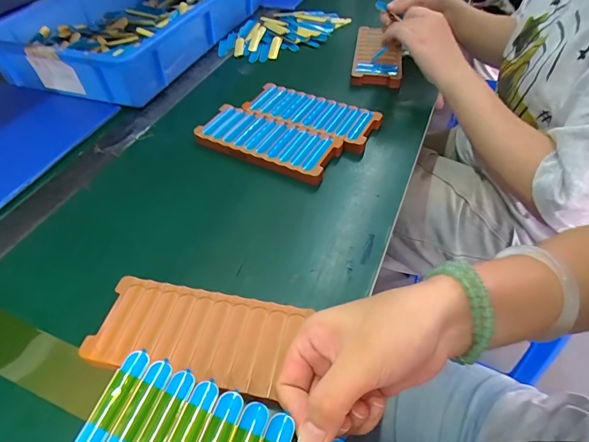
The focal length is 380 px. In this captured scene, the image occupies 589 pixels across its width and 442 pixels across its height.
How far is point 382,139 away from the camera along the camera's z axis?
50.0cm

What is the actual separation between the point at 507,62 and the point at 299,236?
19.04 inches

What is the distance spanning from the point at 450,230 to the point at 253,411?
0.487m

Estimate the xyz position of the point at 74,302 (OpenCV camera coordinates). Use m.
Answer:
(-0.202, 0.075, 0.351)

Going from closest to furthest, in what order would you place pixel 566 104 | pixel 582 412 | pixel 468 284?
pixel 468 284
pixel 582 412
pixel 566 104

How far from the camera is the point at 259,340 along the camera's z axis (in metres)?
0.298

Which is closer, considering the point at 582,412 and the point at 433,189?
the point at 582,412

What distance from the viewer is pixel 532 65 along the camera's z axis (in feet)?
1.701

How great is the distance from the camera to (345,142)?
469 mm

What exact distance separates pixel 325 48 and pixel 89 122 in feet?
1.378

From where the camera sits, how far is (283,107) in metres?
0.520

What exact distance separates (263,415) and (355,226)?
8.75 inches

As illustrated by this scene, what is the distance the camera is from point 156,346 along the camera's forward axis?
0.976ft

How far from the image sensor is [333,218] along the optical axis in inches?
15.79

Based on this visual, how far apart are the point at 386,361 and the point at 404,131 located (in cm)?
39.0

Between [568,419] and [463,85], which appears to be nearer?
[568,419]

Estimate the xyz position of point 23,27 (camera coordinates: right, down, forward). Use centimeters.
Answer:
(-44.3, -31.5, 62.6)

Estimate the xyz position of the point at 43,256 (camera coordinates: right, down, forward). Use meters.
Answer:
(-0.248, 0.035, 0.378)

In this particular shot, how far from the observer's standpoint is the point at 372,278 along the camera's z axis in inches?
13.79

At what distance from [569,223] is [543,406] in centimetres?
20.6

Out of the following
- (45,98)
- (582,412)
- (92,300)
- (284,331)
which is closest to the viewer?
(284,331)

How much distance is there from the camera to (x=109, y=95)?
54.3 cm

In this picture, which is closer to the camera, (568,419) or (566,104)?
(568,419)
